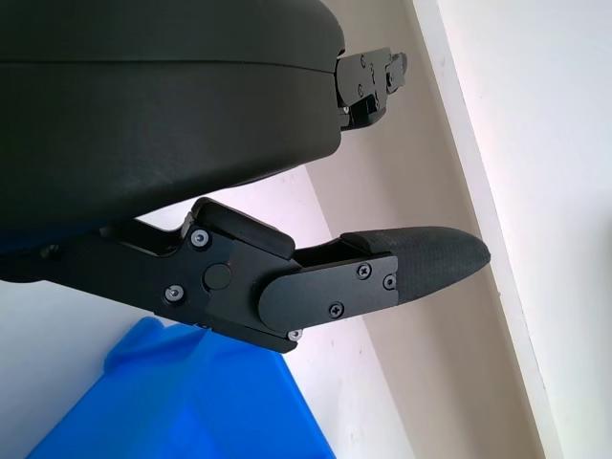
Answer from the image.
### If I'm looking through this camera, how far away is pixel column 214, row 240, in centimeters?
7.7 centimeters, roughly.

